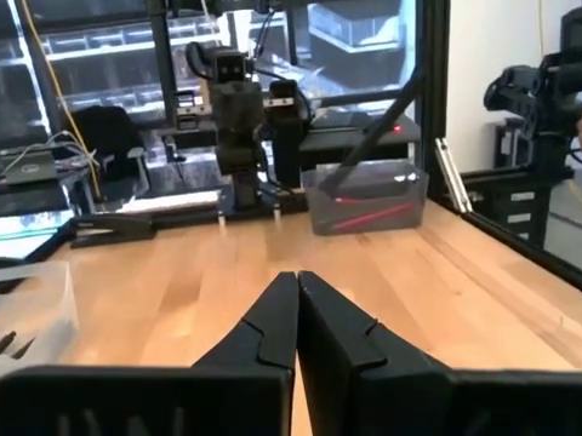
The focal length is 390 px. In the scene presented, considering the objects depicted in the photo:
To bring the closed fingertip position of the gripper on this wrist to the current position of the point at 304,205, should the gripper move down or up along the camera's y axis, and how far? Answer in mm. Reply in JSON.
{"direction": "up", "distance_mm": 45}

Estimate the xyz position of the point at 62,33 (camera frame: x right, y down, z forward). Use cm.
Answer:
(-166.6, -134.8, 273.4)

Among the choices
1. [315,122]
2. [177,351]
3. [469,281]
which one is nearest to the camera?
[177,351]

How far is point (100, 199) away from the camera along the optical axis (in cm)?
226.0

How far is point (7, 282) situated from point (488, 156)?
3.53 m

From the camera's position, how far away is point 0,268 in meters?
0.56

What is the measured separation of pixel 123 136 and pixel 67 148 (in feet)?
2.82

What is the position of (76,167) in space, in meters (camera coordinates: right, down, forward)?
(-1.105, -0.259, 1.943)

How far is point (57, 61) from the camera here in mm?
2774

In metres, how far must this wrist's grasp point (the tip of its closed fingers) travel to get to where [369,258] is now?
0.46

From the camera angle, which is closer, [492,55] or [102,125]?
[102,125]

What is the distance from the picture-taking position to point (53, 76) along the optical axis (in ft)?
9.03

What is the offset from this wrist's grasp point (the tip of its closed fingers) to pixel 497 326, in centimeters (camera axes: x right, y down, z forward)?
(19.8, 8.5, 28.3)

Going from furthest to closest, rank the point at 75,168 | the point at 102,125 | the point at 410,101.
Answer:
the point at 102,125, the point at 75,168, the point at 410,101

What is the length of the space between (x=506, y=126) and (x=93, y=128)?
123.31 inches

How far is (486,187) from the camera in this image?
0.80m

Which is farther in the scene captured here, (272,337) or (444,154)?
(444,154)

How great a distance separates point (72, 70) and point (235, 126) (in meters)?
2.90

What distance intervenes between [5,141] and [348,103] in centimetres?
267.9

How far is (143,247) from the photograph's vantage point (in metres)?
0.67

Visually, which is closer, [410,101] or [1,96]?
[410,101]

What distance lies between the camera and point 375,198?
637 millimetres

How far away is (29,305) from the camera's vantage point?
445 millimetres

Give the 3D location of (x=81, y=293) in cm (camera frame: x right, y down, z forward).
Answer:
(-29.3, 10.6, 52.6)

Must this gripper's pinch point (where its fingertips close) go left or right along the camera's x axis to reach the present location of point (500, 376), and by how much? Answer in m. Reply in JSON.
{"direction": "right", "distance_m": 0.017}

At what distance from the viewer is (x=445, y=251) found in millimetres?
560

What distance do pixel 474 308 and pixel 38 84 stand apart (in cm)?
332.2
